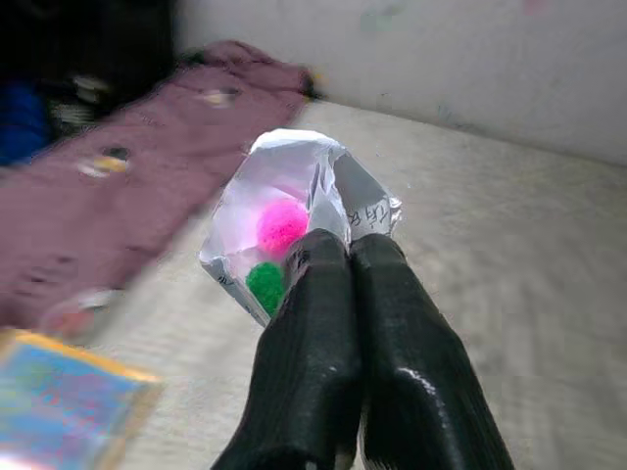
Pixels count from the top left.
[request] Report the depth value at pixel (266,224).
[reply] Pixel (266,224) sits about 12.7 cm away.
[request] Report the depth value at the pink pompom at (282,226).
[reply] The pink pompom at (282,226) sits about 12.5 cm away.
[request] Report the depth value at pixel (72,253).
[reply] Pixel (72,253) sits about 59.2 cm away.
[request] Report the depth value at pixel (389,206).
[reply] Pixel (389,206) sits about 13.1 cm away.
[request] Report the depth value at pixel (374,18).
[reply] Pixel (374,18) sits about 119.7 cm away.
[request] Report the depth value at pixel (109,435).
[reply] Pixel (109,435) sits about 41.7 cm away.
